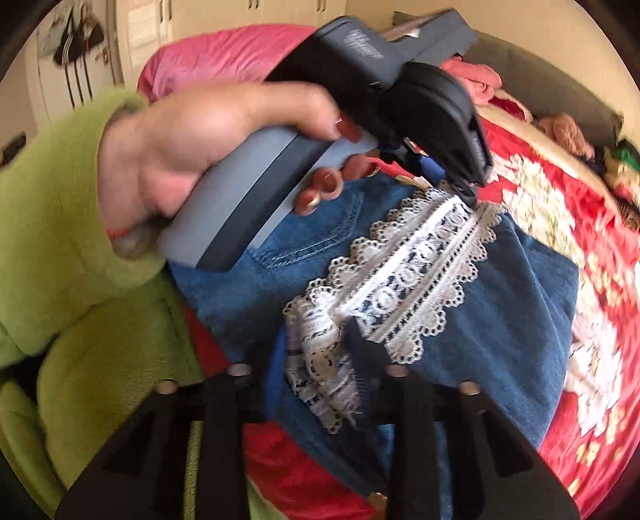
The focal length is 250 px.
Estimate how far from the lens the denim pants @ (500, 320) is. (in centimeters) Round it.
11 centimeters
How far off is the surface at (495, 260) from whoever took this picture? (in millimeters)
127 millimeters
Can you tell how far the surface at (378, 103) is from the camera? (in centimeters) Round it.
9 centimeters
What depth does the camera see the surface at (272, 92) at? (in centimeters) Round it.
8 centimeters
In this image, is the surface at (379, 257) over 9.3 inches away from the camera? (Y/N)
N
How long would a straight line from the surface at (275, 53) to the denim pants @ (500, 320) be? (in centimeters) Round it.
61 centimeters
